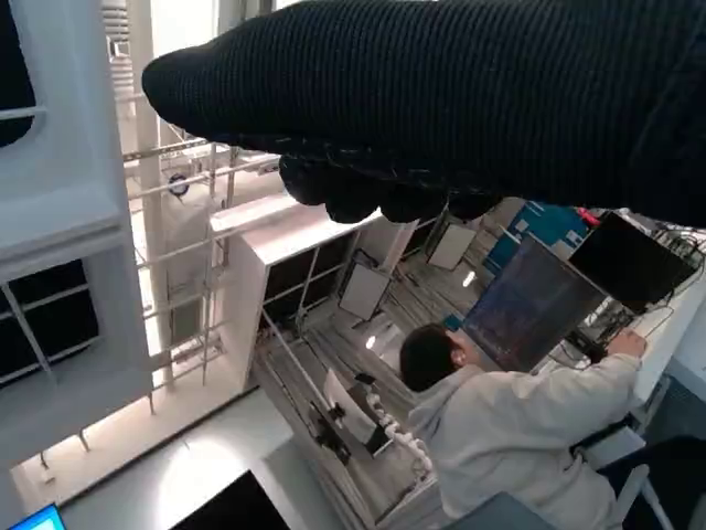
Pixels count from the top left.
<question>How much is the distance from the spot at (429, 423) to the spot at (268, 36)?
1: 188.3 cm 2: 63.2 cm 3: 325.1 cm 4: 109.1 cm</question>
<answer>4</answer>
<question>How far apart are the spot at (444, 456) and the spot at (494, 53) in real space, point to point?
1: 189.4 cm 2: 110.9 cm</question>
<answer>2</answer>
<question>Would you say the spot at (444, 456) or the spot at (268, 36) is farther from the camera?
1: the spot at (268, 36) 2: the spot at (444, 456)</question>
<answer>2</answer>
